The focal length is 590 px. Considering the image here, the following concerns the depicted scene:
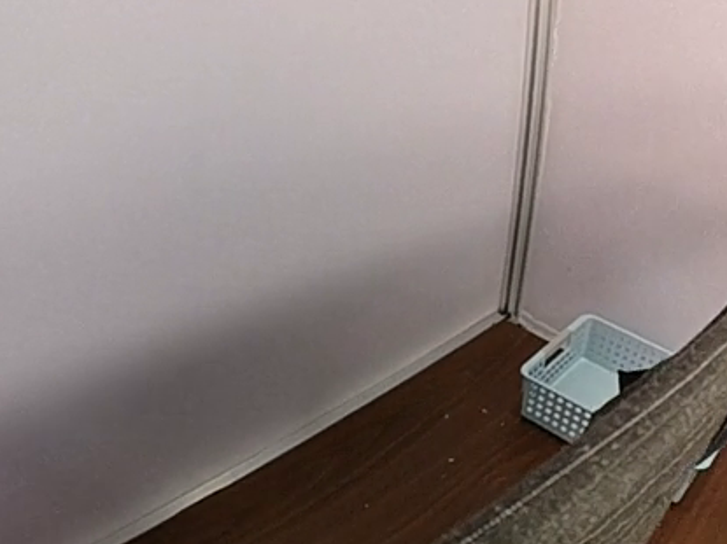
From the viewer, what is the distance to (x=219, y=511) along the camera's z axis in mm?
685

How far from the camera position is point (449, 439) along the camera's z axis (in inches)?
31.27

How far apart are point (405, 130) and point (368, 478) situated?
18.09 inches

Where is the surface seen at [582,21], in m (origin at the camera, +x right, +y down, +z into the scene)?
(0.333, -0.387, 0.809)

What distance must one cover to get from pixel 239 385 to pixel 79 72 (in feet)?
1.394

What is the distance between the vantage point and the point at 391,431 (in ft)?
2.662

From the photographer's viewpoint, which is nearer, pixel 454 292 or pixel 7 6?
pixel 7 6

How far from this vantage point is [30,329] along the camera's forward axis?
1.680ft

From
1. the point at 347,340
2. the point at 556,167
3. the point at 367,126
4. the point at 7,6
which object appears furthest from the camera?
the point at 556,167

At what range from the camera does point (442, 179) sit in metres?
0.849

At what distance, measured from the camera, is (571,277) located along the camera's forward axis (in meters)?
0.980

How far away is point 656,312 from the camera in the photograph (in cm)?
86.9

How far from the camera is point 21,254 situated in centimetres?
48.3

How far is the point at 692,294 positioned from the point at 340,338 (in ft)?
1.772

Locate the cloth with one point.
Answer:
(624, 467)

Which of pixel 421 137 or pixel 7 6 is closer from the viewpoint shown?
pixel 7 6

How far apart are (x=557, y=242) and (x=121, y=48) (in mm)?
761

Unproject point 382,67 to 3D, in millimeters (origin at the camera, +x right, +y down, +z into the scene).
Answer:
(24, -253, 698)
